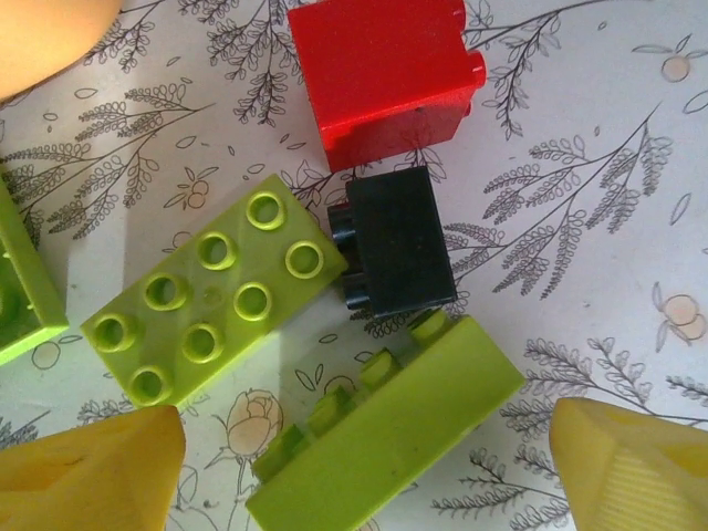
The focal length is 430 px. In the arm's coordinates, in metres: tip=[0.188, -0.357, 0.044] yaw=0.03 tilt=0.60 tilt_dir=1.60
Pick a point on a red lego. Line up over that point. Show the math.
Red lego: pixel (387, 77)
Spot straight below the gripper: (366, 423)
Error right in the picture ~ 0.006 m
Error up in the picture ~ 0.078 m
Picture right, in the arm's axes = (cos(yaw), sin(yaw)) = (cos(0.03), sin(0.03)) = (1.000, 0.030)
Picture up, in the arm's axes = (-sin(yaw), cos(yaw)) = (-0.030, 1.000)
Move = error right * picture right + error up * picture up = 0.006 * (1.000, 0.030) + 0.078 * (-0.030, 1.000) = (0.004, 0.078) m
Goal = tip + move = (0.188, -0.357) + (0.004, 0.078) = (0.192, -0.279) m
Length of the move = sqrt(0.004**2 + 0.078**2) = 0.078 m
Lined up to begin with (within 0.02 m)? 0.078 >= 0.02, so no
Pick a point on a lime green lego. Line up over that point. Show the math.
Lime green lego: pixel (382, 426)
Spot straight below the gripper: (366, 423)
Error right in the picture ~ 0.003 m
Error up in the picture ~ 0.000 m
Picture right, in the arm's axes = (cos(yaw), sin(yaw)) = (cos(0.03), sin(0.03)) = (1.000, 0.030)
Picture up, in the arm's axes = (-sin(yaw), cos(yaw)) = (-0.030, 1.000)
Move = error right * picture right + error up * picture up = 0.003 * (1.000, 0.030) + 0.000 * (-0.030, 1.000) = (0.003, 0.000) m
Goal = tip + move = (0.188, -0.357) + (0.003, 0.000) = (0.191, -0.357) m
Length of the move = sqrt(0.003**2 + 0.000**2) = 0.003 m
Lined up to begin with (within 0.02 m)? 0.003 < 0.02, so yes
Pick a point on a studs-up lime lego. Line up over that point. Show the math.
Studs-up lime lego: pixel (210, 293)
Spot straight below the gripper: (366, 423)
Error right in the picture ~ -0.038 m
Error up in the picture ~ 0.029 m
Picture right, in the arm's axes = (cos(yaw), sin(yaw)) = (cos(0.03), sin(0.03)) = (1.000, 0.030)
Picture up, in the arm's axes = (-sin(yaw), cos(yaw)) = (-0.030, 1.000)
Move = error right * picture right + error up * picture up = -0.038 * (1.000, 0.030) + 0.029 * (-0.030, 1.000) = (-0.039, 0.028) m
Goal = tip + move = (0.188, -0.357) + (-0.039, 0.028) = (0.149, -0.329) m
Length of the move = sqrt((-0.039)**2 + 0.028**2) = 0.048 m
Lined up to begin with (within 0.02 m)? 0.048 >= 0.02, so no
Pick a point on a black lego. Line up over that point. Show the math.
Black lego: pixel (393, 243)
Spot straight below the gripper: (366, 423)
Error right in the picture ~ 0.007 m
Error up in the picture ~ 0.039 m
Picture right, in the arm's axes = (cos(yaw), sin(yaw)) = (cos(0.03), sin(0.03)) = (1.000, 0.030)
Picture up, in the arm's axes = (-sin(yaw), cos(yaw)) = (-0.030, 1.000)
Move = error right * picture right + error up * picture up = 0.007 * (1.000, 0.030) + 0.039 * (-0.030, 1.000) = (0.006, 0.039) m
Goal = tip + move = (0.188, -0.357) + (0.006, 0.039) = (0.194, -0.318) m
Length of the move = sqrt(0.006**2 + 0.039**2) = 0.039 m
Lined up to begin with (within 0.02 m)? 0.039 >= 0.02, so no
